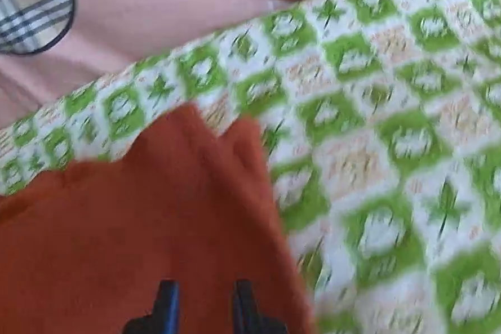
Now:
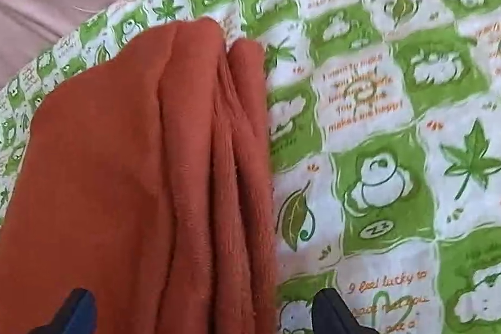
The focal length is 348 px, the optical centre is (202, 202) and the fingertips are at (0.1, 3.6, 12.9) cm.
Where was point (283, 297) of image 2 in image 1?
[317, 332]
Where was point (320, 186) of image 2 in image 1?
[332, 242]
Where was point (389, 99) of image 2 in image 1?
[378, 170]
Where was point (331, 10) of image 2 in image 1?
[317, 98]
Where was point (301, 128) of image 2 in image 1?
[308, 198]
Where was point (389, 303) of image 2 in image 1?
[402, 319]
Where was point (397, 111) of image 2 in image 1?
[386, 179]
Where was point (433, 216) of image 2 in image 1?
[423, 253]
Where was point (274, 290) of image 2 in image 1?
[309, 327]
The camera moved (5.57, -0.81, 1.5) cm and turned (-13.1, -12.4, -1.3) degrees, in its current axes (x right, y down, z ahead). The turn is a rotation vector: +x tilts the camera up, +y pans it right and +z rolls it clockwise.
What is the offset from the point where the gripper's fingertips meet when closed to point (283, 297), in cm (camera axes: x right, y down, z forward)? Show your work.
In image 1: (317, 332)
Lens distortion: too large to triangulate
Depth by eye ~ 14.2 cm
Right of the camera ~ 3.5 cm
Down from the camera ~ 4.1 cm
From the fingertips = (right, down, depth) - fingertips = (3.5, 4.1, 14.2) - (0.1, 3.6, 12.9) = (3.4, 0.5, 1.3) cm
Between the fingers? maybe
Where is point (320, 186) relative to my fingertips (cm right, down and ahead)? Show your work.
In image 1: (332, 242)
Lens distortion: small
With the camera's turn undone = (332, 242) rotated by (13.1, 12.4, 1.3) degrees = (427, 166)
Parallax in x = 427 - 320 = 107 px
Pixels from centre = 427 - 202 = 225 px
Depth = (focal length * move right - pixels from centre * move ahead) / parallax = (348 * 5.57 - 225 * 1.5) / 107 = (1938.36 - 337.5) / 107 = 1600.86 / 107 = 15.0 cm
Right of the camera ~ 5.4 cm
Down from the camera ~ -0.7 cm
From the fingertips = (right, down, depth) - fingertips = (5.4, -0.7, 15.0) - (0.1, 3.6, 12.9) = (5.3, -4.3, 2.1) cm
Between the fingers? no
